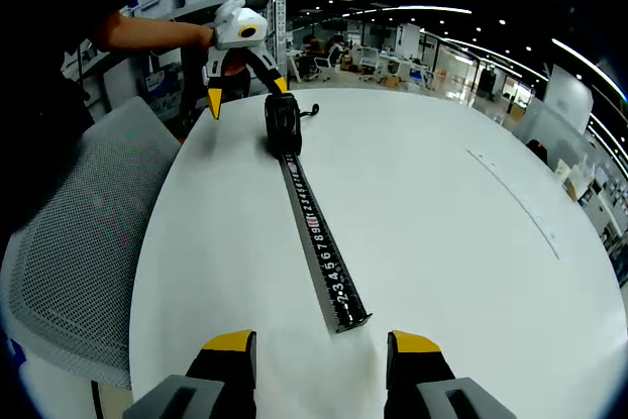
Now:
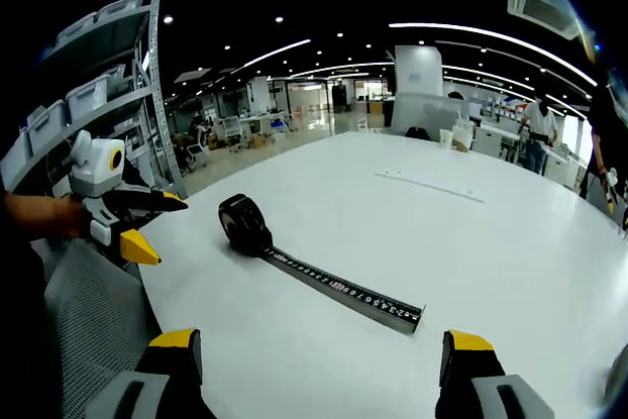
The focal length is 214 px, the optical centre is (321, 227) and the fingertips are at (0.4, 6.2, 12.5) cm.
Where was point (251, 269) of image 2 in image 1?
[263, 165]
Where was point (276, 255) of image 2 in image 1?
[290, 164]
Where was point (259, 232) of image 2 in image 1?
[289, 135]
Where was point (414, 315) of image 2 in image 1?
[352, 316]
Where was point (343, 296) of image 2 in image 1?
[307, 235]
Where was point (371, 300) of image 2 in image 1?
[327, 258]
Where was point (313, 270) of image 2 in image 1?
[308, 193]
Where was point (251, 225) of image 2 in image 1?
[281, 124]
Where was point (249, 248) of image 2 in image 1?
[274, 147]
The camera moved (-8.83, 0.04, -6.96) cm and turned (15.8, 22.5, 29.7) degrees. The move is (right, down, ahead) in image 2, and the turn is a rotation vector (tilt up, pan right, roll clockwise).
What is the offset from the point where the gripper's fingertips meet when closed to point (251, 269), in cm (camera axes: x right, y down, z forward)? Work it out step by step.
Same point in image 1: (263, 165)
Lens distortion: small
Without the rotation = (263, 165) rotated by (-15.8, -22.5, -29.7) degrees = (148, 286)
Disparity in x = 148 - 251 = -103 px
Pixels from centre = 148 - 321 = -173 px
Depth = (focal length * move right - pixels from centre * move ahead) / disparity = (214 * (-8.83) - (-173) * (-6.96)) / (-103) = (-1889.62 - 1204.08) / (-103) = -3093.7 / (-103) = 30.0 cm
Right of the camera ≈ -10.3 cm
Down from the camera ≈ 6.1 cm
From the fingertips = (right, down, depth) - fingertips = (-10.3, 6.1, 30.0) - (0.4, 6.2, 12.5) = (-10.7, -0.1, 17.5) cm
If I closed now, would that point be between the fingertips? no
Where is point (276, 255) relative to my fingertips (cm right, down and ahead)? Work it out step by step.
Same point in image 1: (290, 164)
Lens distortion: small
Without the rotation = (290, 164) rotated by (-15.8, -22.5, -29.7) degrees = (183, 268)
Disparity in x = 183 - 276 = -93 px
Pixels from centre = 183 - 321 = -138 px
Depth = (focal length * move right - pixels from centre * move ahead) / disparity = (214 * (-8.83) - (-138) * (-6.96)) / (-93) = (-1889.62 - 960.48) / (-93) = -2850.1 / (-93) = 30.6 cm
Right of the camera ≈ -6.7 cm
Down from the camera ≈ 4.1 cm
From the fingertips = (right, down, depth) - fingertips = (-6.7, 4.1, 30.6) - (0.4, 6.2, 12.5) = (-7.1, -2.1, 18.1) cm
If I closed now, would that point be between the fingertips? no
